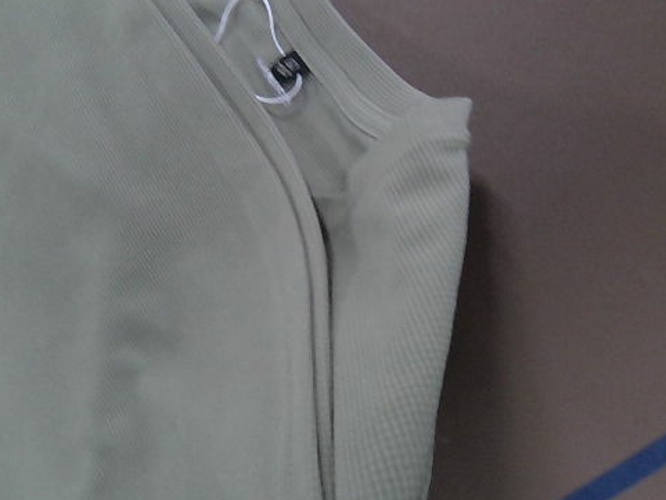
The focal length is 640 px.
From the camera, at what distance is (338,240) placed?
0.896 ft

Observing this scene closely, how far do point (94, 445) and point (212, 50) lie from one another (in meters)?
0.205

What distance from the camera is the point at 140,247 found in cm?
31.7

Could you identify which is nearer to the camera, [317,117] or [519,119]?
[519,119]

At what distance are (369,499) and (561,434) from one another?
0.137 meters

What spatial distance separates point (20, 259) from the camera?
334 mm

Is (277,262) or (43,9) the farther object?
(43,9)

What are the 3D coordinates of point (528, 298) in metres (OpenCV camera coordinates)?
(0.082, 0.021, 0.275)

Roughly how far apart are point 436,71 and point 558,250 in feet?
0.306

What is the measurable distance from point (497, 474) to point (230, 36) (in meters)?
0.235

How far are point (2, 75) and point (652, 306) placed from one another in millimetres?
337

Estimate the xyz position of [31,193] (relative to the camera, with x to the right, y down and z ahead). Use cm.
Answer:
(-16.1, -3.0, 33.3)

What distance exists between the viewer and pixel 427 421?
0.182m

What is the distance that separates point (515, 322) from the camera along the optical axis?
276 millimetres

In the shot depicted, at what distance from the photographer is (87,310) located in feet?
1.054

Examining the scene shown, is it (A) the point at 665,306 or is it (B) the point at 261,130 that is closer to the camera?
(A) the point at 665,306

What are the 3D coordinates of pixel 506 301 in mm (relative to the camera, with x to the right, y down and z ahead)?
(74, 22, 277)

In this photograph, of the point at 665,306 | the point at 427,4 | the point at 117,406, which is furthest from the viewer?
the point at 117,406

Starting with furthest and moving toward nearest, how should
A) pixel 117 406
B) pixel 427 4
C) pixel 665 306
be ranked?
pixel 117 406 > pixel 427 4 > pixel 665 306

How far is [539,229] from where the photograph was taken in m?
0.274

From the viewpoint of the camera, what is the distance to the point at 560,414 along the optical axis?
10.67 inches

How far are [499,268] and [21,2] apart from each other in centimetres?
28.2

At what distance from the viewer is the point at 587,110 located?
27.2 cm
